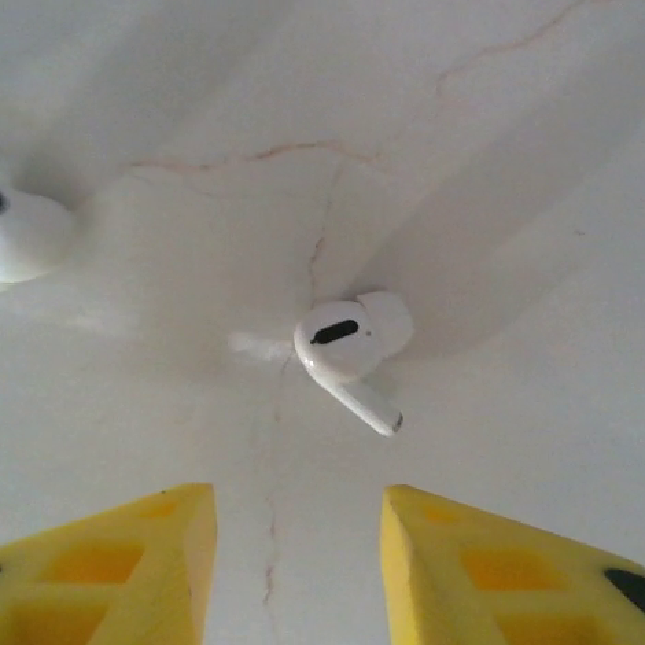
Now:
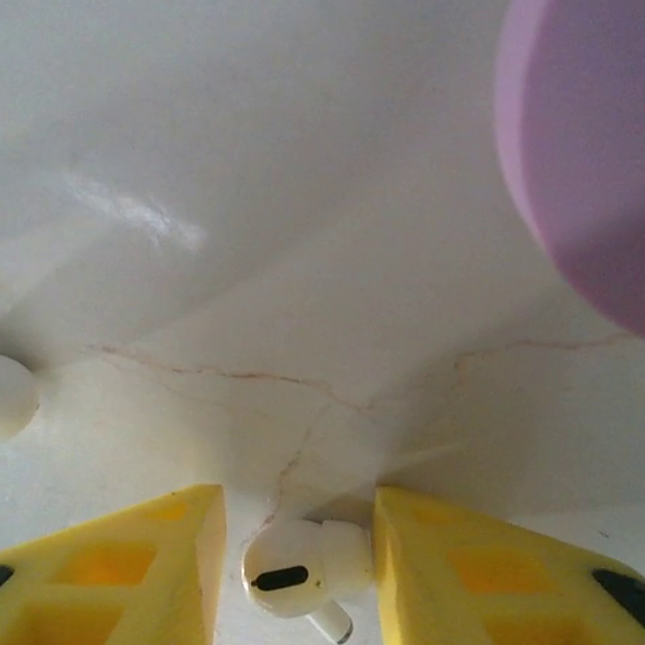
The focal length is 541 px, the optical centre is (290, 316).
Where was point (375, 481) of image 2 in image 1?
[392, 239]
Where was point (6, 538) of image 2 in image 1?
[36, 462]
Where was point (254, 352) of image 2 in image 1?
[272, 123]
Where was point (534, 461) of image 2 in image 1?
[514, 172]
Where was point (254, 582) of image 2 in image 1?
[313, 340]
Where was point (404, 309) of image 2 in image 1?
[388, 43]
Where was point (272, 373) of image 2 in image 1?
[290, 144]
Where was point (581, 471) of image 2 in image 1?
[550, 170]
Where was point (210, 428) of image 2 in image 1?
[240, 228]
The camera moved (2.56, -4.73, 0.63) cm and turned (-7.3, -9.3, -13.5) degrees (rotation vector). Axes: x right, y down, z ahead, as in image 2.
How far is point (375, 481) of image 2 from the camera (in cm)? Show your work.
In image 1: (392, 239)
Lens distortion: small
With the camera's turn undone = (392, 239) rotated by (7.3, 9.3, 13.5) degrees = (515, 201)
Parallax in y = 201 − 481 = -280 px
Pixels from centre = 201 − 316 = -115 px
Depth = (focal length × move down − pixels from centre × move ahead) ÷ parallax = (541 × (-4.73) − (-115) × 0.63) ÷ (-280) = (-2558.93 − (-72.45)) ÷ (-280) = -2486.48 ÷ (-280) = 8.9 cm
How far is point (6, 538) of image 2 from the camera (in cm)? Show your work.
In image 1: (36, 462)
Lens distortion: small
With the camera's turn undone = (36, 462) rotated by (7.3, 9.3, 13.5) degrees = (123, 336)
Parallax in y = 336 − 538 = -202 px
Pixels from centre = 336 − 316 = 20 px
Depth = (focal length × move down − pixels from centre × move ahead) ÷ parallax = (541 × (-4.73) − 20 × 0.63) ÷ (-202) = (-2558.93 − 12.6) ÷ (-202) = -2571.53 ÷ (-202) = 12.7 cm
